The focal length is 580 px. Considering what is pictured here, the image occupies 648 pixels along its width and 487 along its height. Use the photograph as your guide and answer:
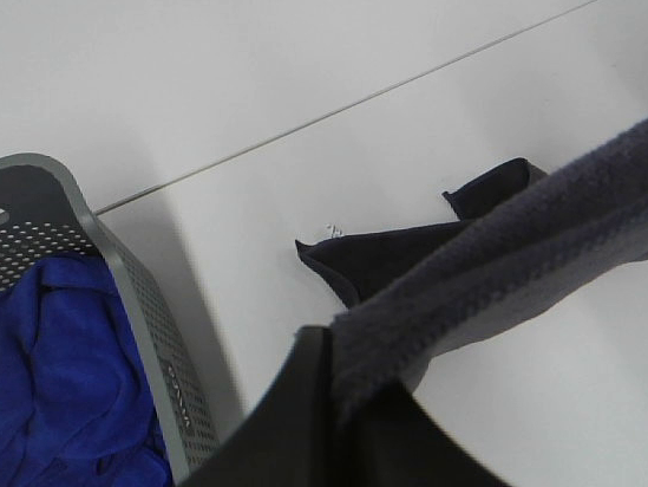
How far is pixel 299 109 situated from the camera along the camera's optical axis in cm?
64.3

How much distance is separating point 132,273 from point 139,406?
0.102 m

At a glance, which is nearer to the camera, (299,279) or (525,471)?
(525,471)

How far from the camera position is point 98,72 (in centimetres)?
68.5

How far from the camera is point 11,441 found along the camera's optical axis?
45.6 cm

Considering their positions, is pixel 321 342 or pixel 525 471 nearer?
pixel 321 342

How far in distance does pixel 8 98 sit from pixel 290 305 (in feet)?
1.392

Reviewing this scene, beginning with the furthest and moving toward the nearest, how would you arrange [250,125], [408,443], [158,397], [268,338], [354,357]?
[250,125], [268,338], [158,397], [354,357], [408,443]

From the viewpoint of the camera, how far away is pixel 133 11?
0.717 metres

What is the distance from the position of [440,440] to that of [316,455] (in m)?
0.017

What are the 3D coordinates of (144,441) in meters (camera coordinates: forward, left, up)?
(0.466, 0.139, -0.153)

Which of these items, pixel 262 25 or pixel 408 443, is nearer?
pixel 408 443

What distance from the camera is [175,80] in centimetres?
67.1

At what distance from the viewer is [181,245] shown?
0.593 meters

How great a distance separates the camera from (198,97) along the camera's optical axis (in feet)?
2.165

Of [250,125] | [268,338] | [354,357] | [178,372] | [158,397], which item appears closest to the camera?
[354,357]

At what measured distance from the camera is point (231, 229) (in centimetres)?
59.5

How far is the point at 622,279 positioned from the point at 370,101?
0.310 m

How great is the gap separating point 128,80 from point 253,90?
15.0 cm

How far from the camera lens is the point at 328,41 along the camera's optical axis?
0.674 m

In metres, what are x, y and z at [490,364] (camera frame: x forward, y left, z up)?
(0.520, -0.147, -0.106)

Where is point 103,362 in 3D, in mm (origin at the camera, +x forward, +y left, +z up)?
(465, 172, -92)

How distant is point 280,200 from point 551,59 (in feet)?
1.109
